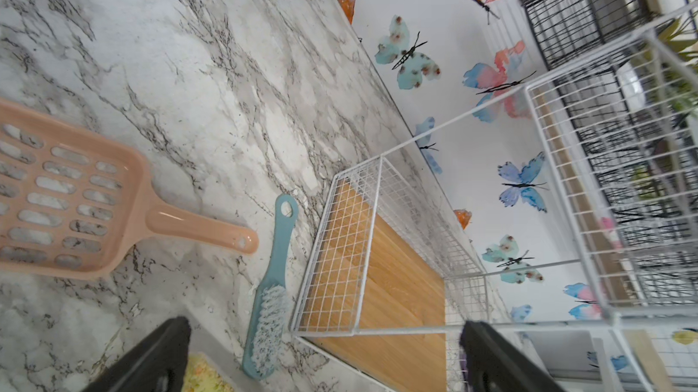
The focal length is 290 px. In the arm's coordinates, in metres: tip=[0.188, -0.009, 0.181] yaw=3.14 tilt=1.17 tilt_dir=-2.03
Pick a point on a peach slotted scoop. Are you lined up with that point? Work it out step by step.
Peach slotted scoop: pixel (25, 194)
Spot straight below the gripper: (143, 338)
Offset right in the picture ≈ -0.087 m
Offset up in the picture ≈ 0.070 m
Picture right, in the arm's axes = (cos(yaw), sin(yaw)) = (cos(3.14), sin(3.14)) = (-1.000, 0.002)
Picture up, in the arm's axes = (-sin(yaw), cos(yaw)) = (-0.002, -1.000)
Move = offset right × picture right + offset up × picture up = -0.087 × (-1.000, 0.002) + 0.070 × (-0.002, -1.000) = (0.087, -0.070) m
Goal = tip + move = (0.188, -0.009) + (0.087, -0.070) = (0.275, -0.079) m
Length of the move = √(0.087² + (-0.070)²) = 0.112 m
Lined up (within 0.02 m)? 0.112 ≥ 0.02, so no
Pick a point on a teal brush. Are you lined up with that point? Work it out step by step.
Teal brush: pixel (272, 299)
Spot straight below the gripper: (143, 338)
Offset right in the picture ≈ 0.096 m
Offset up in the picture ≈ 0.029 m
Picture right, in the arm's axes = (cos(yaw), sin(yaw)) = (cos(3.14), sin(3.14)) = (-1.000, 0.002)
Picture up, in the arm's axes = (-sin(yaw), cos(yaw)) = (-0.002, -1.000)
Move = offset right × picture right + offset up × picture up = 0.096 × (-1.000, 0.002) + 0.029 × (-0.002, -1.000) = (-0.096, -0.029) m
Goal = tip + move = (0.188, -0.009) + (-0.096, -0.029) = (0.092, -0.038) m
Length of the move = √((-0.096)² + (-0.029)²) = 0.100 m
Lined up (within 0.02 m)? 0.100 ≥ 0.02, so no
